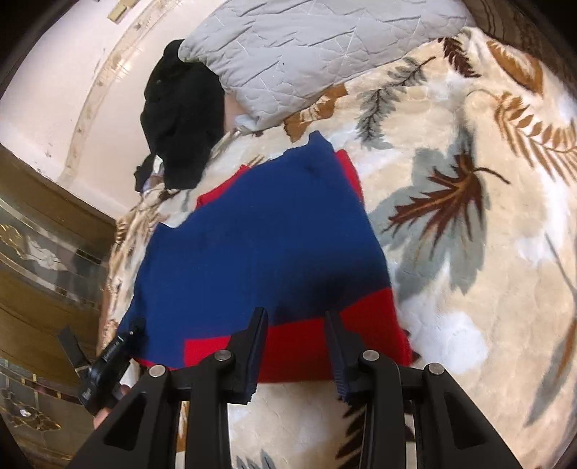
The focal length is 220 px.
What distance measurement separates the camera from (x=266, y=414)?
154 mm

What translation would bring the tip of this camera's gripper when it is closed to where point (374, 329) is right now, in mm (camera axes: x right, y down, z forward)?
(47, 7, -11)

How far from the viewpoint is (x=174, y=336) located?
0.752ft

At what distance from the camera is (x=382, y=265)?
0.134 m

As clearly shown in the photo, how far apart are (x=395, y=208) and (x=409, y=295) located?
3.05 inches

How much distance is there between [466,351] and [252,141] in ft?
1.392

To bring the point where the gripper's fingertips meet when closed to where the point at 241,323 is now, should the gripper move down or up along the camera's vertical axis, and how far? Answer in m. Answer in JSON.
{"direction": "down", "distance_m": 0.022}

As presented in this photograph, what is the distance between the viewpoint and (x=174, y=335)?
0.751 feet

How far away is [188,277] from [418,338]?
10.22 inches

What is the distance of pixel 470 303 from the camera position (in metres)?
0.109

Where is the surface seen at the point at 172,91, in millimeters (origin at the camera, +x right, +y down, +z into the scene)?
(-350, -477, 443)

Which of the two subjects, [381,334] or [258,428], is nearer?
[381,334]

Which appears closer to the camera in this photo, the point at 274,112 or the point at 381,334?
the point at 381,334

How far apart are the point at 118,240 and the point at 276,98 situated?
2.462ft

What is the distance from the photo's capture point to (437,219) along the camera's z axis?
14.6cm

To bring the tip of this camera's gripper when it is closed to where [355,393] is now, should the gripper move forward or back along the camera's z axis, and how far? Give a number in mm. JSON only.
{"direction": "back", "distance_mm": 66}

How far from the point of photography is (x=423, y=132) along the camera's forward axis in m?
0.180

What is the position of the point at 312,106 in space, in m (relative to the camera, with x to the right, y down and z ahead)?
(0.032, -0.234, 0.294)

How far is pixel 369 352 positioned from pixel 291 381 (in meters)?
0.100

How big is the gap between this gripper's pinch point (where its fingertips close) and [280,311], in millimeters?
38

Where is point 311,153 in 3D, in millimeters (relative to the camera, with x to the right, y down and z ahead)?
(21, -113, 228)

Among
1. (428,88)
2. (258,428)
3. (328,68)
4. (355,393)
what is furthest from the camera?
(328,68)

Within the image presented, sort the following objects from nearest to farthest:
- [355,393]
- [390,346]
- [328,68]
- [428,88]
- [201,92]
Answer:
[355,393], [390,346], [428,88], [328,68], [201,92]

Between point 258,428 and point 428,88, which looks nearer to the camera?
point 258,428

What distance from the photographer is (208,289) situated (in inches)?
8.88

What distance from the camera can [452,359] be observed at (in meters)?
0.102

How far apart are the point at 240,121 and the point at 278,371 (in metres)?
0.424
